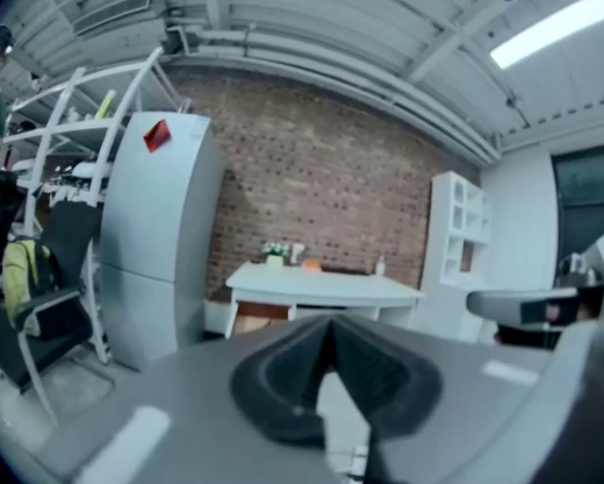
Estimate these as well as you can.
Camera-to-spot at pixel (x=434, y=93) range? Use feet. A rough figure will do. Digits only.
4
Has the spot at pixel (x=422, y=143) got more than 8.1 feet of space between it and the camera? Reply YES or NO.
NO
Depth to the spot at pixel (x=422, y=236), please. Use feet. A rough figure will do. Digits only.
5
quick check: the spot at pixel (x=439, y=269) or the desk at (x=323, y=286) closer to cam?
desk at (x=323, y=286)
